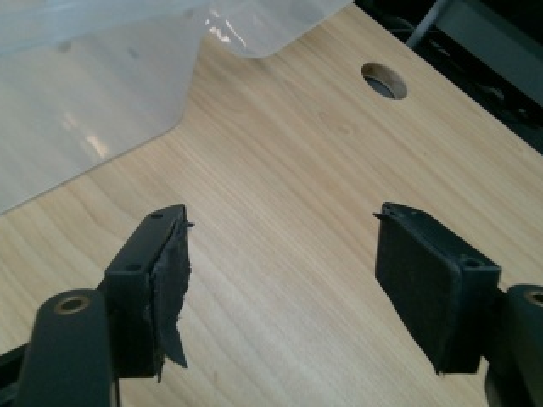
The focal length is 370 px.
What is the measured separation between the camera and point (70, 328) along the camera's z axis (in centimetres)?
5.8

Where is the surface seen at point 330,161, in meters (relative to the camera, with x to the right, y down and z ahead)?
(0.042, -0.030, 0.268)

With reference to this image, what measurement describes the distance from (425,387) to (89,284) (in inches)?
7.21

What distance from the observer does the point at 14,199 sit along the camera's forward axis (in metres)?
0.17

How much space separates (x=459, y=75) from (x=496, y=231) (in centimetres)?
179.1

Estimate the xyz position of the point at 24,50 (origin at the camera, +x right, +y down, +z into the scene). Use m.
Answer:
(-0.084, -0.052, 0.120)

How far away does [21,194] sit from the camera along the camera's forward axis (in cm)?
17.1

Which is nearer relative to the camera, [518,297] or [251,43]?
[518,297]

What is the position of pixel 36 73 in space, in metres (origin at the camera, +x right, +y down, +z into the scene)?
(-0.086, -0.048, 0.131)

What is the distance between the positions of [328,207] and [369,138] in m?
0.09

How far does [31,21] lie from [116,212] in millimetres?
100

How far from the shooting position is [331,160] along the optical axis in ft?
0.89

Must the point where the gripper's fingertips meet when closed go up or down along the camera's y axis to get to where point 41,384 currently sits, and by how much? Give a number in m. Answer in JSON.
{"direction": "down", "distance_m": 0.018}

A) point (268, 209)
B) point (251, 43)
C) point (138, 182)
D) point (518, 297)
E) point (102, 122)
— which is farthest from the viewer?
point (251, 43)

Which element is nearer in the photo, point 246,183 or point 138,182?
point 138,182

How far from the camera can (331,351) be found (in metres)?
0.20

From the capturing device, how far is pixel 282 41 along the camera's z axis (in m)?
0.32

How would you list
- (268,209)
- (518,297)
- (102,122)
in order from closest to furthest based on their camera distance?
(518,297) < (102,122) < (268,209)

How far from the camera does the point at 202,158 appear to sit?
0.754ft

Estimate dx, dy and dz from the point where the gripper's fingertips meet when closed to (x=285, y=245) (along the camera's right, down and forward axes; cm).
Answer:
(0.5, 1.8, 10.6)

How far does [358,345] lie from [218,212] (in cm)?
10.7

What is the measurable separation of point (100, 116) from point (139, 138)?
39 mm

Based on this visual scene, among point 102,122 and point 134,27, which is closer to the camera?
point 134,27

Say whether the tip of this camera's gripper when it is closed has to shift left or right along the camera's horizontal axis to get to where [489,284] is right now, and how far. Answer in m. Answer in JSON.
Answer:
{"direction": "right", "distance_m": 0.037}

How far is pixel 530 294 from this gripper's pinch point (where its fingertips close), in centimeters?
6.3

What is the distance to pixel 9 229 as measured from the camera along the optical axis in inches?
6.61

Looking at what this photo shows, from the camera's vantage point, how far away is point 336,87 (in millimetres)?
320
